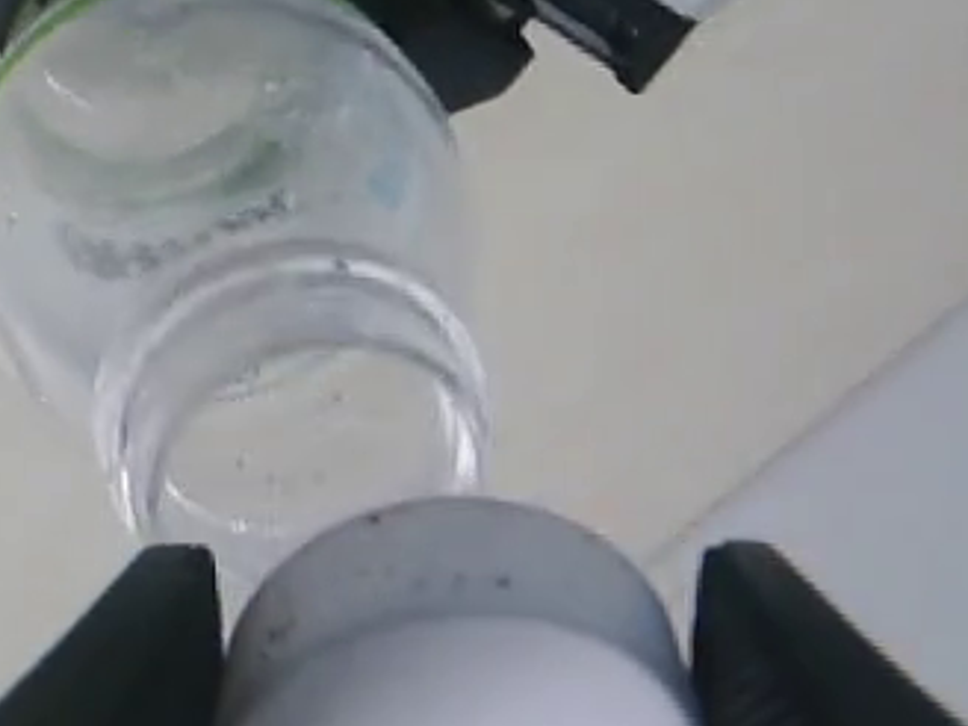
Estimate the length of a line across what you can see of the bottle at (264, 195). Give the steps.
Physical size ≈ 6.7 cm
Edges: (21, 380), (421, 77)
Apparent size = √((421 − 21)² + (380 − 77)²) = 502 px
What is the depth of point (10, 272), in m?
0.19
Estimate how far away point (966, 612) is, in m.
0.45
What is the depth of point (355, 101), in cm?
18.4
